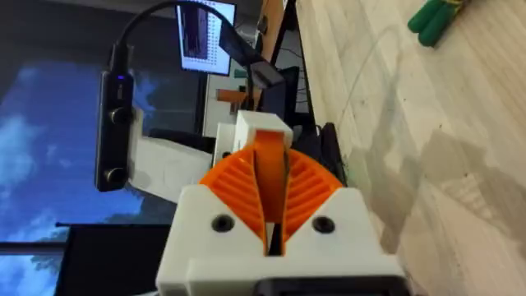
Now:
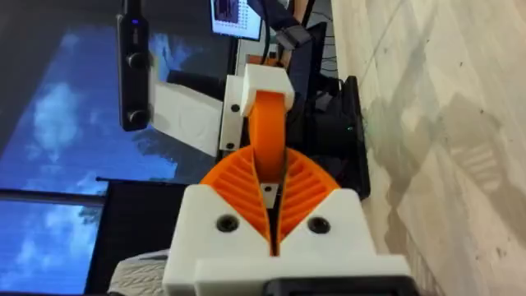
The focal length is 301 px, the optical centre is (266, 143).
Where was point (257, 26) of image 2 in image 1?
[226, 62]
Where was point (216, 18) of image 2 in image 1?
[185, 55]
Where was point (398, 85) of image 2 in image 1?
[377, 136]
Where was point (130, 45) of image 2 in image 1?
[113, 100]
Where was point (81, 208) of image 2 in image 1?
[33, 255]
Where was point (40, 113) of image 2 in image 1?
out of view
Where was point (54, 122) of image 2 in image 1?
[6, 160]
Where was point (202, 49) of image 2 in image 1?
[171, 83]
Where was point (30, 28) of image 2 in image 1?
out of view
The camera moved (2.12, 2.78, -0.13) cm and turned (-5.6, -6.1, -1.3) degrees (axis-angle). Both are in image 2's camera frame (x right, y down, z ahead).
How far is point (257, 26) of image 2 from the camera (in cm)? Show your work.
Match in image 1: (226, 62)
Lens distortion: small
Without the rotation = (226, 62) rotated by (5.6, 6.1, 1.3) degrees = (260, 30)
Parallax in y = 30 − 26 = 4 px, too small to triangulate
Depth ≈ 213.9 cm
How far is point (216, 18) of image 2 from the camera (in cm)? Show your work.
Match in image 1: (185, 55)
Lens distortion: small
Without the rotation = (185, 55) rotated by (5.6, 6.1, 1.3) degrees = (219, 23)
Parallax in y = 23 − 18 = 5 px, too small to triangulate
Depth ≈ 215.4 cm
